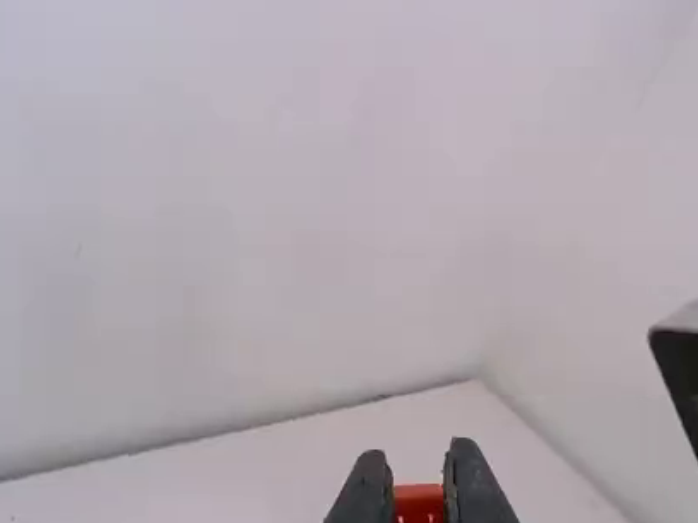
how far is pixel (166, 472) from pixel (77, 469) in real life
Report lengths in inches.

Approx. 2.9in

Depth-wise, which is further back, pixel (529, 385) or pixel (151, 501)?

Pixel (529, 385)

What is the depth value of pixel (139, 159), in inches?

Approx. 18.8in

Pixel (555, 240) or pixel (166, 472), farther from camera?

Pixel (555, 240)

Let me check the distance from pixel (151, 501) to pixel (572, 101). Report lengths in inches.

Approx. 24.8in

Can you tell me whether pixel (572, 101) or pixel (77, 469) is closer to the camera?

Pixel (77, 469)

